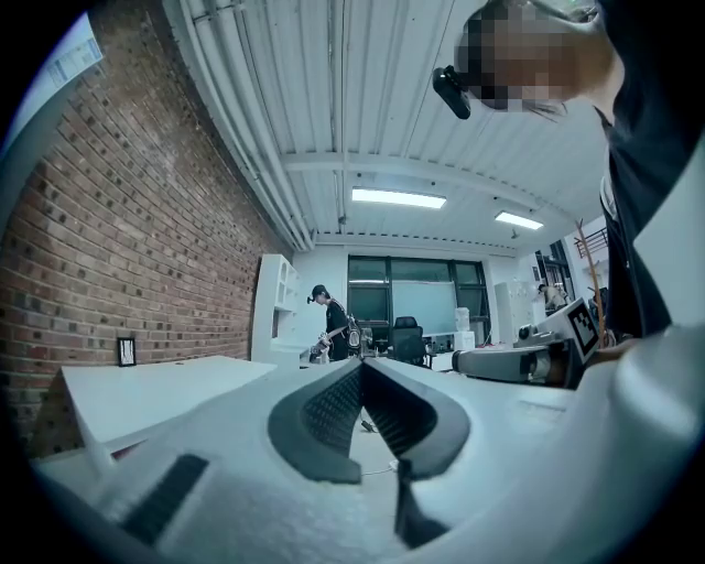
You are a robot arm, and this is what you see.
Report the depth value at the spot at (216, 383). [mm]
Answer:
Approximately 617 millimeters.
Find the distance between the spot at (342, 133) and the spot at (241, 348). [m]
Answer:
Best guess: 2.554 meters.
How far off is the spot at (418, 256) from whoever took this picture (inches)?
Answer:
It's roughly 146.1 inches from the lens.
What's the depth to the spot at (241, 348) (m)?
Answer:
Close to 1.560 meters.
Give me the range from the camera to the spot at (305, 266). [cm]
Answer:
Close to 319.5 centimeters.
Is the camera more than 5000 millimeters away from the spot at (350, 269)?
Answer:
No.
